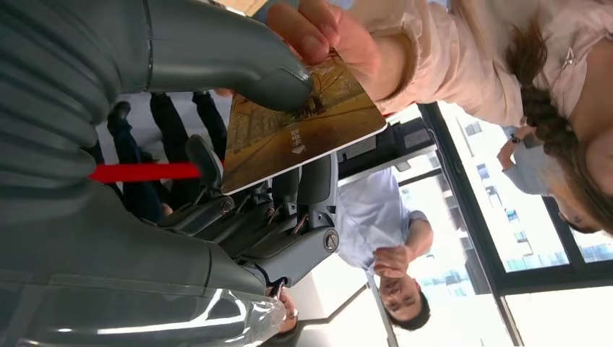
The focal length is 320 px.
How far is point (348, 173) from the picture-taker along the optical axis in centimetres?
123.0

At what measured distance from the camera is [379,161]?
3.990ft

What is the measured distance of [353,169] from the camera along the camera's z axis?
1233 mm
